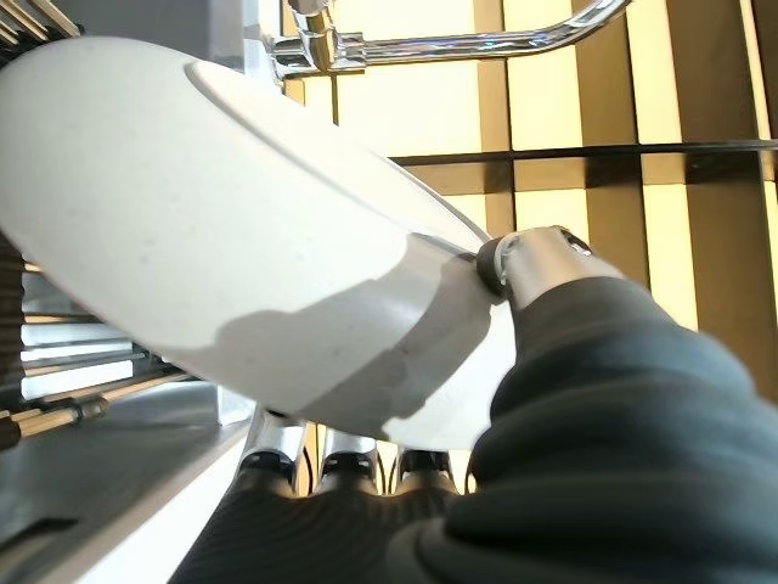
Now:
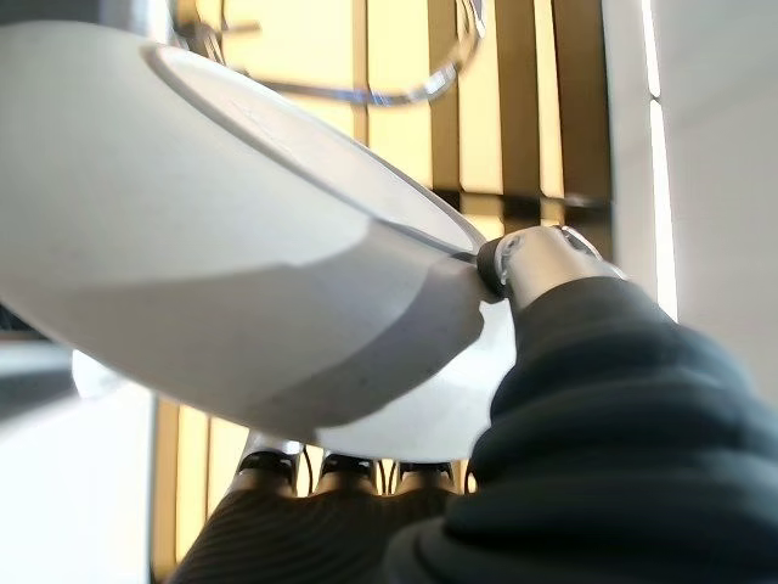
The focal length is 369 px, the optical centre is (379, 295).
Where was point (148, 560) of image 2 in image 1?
hidden
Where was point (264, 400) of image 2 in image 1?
moved
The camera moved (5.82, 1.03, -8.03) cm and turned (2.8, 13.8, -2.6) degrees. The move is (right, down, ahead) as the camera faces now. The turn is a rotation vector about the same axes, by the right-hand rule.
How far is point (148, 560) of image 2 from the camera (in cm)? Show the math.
In image 1: hidden, so can't triangulate
Depth by eye: about 47.0 cm
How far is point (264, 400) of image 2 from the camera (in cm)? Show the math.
In image 1: it moved, so can't triangulate
Depth by eye: about 7.6 cm
